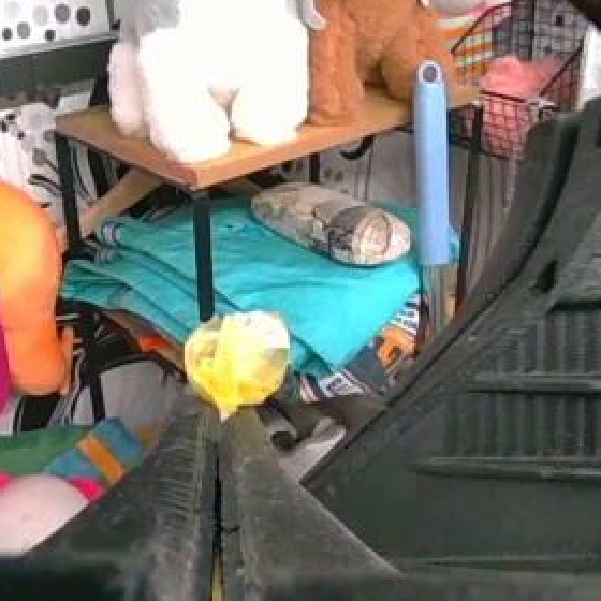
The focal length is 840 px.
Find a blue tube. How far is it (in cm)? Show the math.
Location: (430, 91)
Endpoints: (428, 61), (433, 265)
Size in pixels = sqrt((433 - 428)^2 + (265 - 61)^2) = 204 px
True size ≈ 15.4 cm
Distance = focal length * true size / size in pixels = 840 * 15.4 / 204 = 63.4 cm
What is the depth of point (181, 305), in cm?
63.7
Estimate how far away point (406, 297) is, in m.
0.65
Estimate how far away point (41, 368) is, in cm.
71.7
